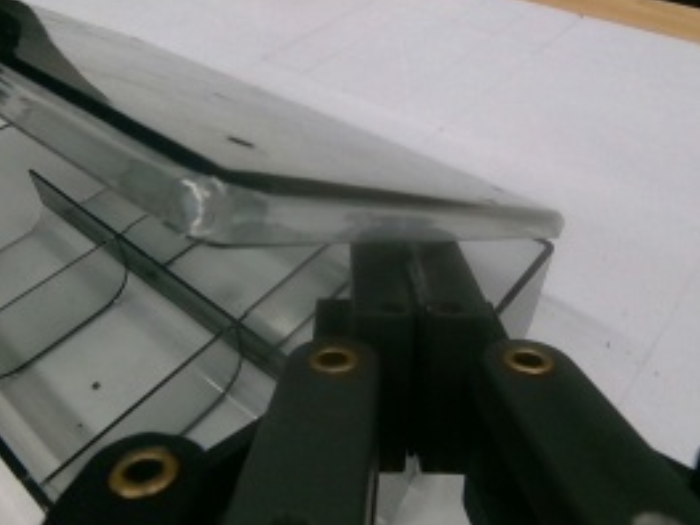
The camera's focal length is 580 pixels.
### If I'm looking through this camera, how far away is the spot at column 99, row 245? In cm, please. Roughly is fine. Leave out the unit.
21

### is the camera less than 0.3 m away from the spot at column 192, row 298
yes

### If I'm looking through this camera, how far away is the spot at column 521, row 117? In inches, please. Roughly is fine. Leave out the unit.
11

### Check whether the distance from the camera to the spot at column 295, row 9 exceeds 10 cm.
yes

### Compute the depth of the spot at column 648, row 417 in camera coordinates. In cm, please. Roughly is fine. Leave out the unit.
16

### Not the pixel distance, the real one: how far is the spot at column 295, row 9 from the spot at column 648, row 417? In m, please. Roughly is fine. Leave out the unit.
0.31

